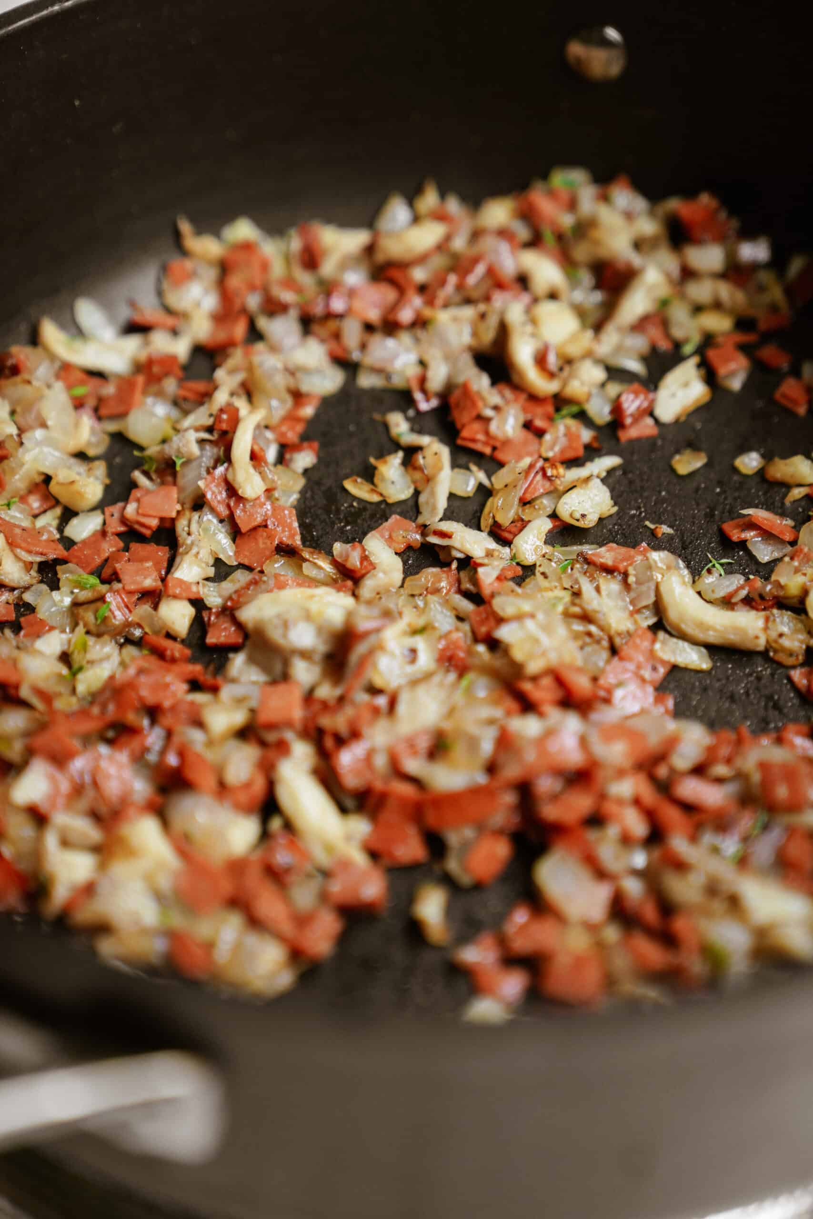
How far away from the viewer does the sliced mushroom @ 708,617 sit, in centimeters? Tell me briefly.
In camera coordinates, the sliced mushroom @ 708,617 has a depth of 35.0 cm.
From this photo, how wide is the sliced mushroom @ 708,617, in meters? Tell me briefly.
The width of the sliced mushroom @ 708,617 is 0.011 m.
